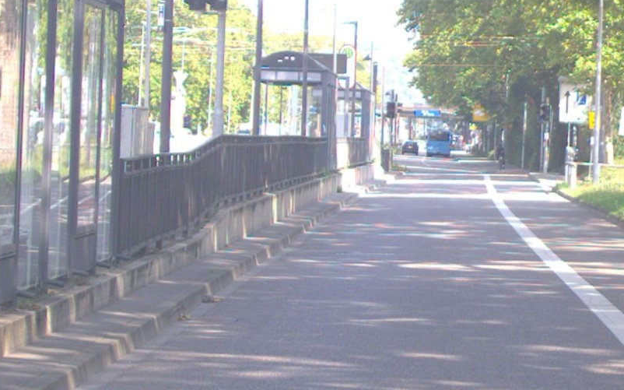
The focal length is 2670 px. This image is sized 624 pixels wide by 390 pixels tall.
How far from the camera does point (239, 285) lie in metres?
25.9

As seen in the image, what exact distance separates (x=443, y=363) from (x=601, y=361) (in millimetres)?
1121

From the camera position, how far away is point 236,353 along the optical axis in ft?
59.6

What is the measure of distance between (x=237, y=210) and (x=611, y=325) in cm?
1249

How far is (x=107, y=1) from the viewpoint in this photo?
20.4 meters

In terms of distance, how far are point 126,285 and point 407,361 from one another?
13.6ft

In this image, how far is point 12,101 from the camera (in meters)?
16.3

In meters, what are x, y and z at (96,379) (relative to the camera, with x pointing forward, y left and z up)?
(15.89, 1.27, -1.08)

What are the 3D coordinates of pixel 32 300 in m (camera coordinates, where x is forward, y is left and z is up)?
(17.55, 1.83, -0.69)

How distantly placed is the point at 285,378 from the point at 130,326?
2718 mm

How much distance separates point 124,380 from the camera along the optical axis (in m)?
16.2

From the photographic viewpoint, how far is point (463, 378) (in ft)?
54.1

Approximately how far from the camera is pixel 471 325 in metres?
20.9

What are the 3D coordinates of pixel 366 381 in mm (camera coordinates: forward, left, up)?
(16128, -334, -1115)

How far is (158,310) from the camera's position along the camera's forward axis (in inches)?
814

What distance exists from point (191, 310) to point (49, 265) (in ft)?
10.8

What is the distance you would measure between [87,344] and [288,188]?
25.4m

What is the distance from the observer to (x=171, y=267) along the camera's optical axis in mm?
24350
